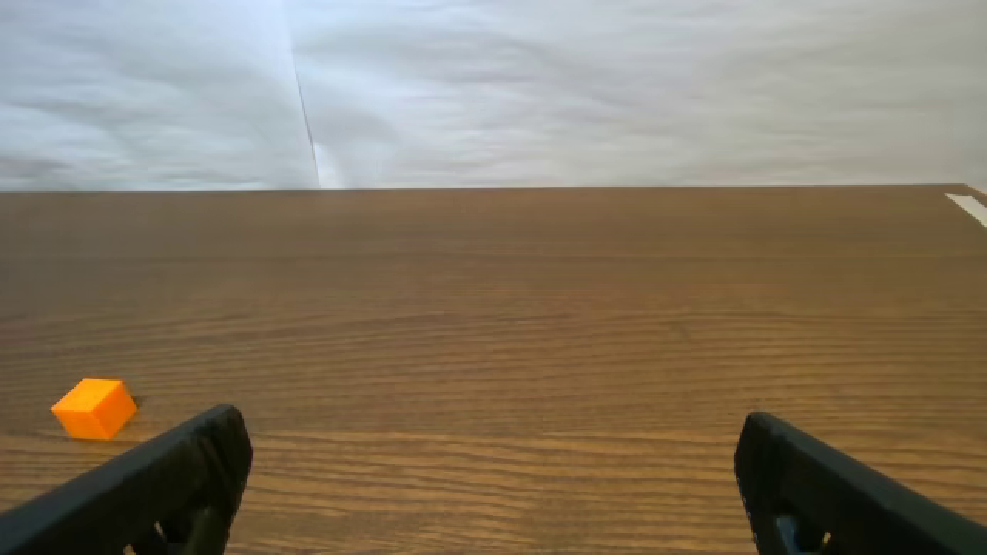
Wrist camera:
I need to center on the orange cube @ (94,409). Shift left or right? left
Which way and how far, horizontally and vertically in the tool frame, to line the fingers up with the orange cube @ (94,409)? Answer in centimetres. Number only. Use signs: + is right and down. [-24.4, 13.8]
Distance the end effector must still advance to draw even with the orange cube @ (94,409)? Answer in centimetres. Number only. 15.4
